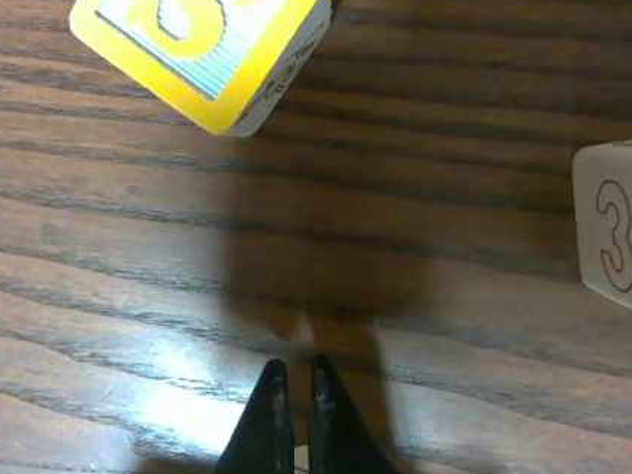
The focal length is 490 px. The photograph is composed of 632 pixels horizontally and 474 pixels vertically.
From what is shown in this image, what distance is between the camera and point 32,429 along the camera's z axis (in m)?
0.115

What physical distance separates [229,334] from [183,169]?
0.038m

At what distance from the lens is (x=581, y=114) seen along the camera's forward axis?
0.099 m

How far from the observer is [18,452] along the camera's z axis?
0.116m

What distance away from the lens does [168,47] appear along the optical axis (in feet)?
0.229

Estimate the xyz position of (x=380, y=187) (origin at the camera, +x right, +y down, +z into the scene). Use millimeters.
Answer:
(13, -10, 103)

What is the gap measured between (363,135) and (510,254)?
0.131ft

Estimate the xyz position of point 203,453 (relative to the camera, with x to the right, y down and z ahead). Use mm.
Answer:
(-27, 52, 115)

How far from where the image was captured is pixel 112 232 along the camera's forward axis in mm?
105

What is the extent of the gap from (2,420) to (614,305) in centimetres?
14.4

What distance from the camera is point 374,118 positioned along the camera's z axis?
100mm

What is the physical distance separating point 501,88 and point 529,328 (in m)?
0.051

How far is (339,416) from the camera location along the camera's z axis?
0.072 m

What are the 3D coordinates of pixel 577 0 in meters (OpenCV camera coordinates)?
(0.051, -0.046, 0.096)

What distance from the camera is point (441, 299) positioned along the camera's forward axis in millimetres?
107

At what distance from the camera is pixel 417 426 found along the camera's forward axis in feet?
0.369

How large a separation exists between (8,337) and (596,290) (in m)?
0.130

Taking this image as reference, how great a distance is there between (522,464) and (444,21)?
9.8 cm
